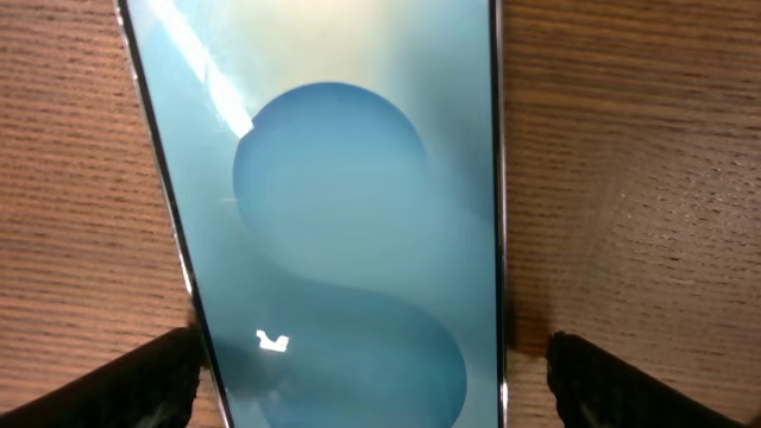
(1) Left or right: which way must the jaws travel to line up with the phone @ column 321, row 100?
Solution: left
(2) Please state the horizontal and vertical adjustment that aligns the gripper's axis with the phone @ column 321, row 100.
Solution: left 12 mm; up 58 mm
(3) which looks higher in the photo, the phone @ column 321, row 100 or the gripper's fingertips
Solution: the phone @ column 321, row 100
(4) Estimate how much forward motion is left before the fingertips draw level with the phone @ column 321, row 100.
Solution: 14 mm
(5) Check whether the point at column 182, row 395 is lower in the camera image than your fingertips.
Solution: yes
